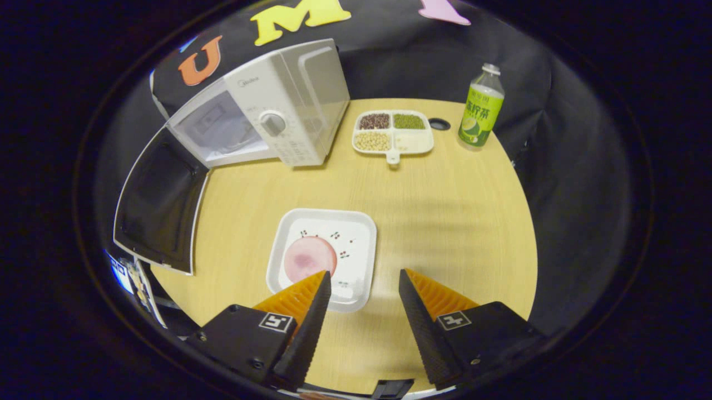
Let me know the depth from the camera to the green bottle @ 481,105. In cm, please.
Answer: Roughly 18.9 cm
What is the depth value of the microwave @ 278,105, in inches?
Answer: Roughly 7.3 in
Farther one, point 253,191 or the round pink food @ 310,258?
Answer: Point 253,191
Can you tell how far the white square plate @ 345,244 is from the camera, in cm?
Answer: Roughly 24.5 cm
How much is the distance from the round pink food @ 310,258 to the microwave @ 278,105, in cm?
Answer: Roughly 24.3 cm
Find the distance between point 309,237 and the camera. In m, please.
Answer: Roughly 0.248 m
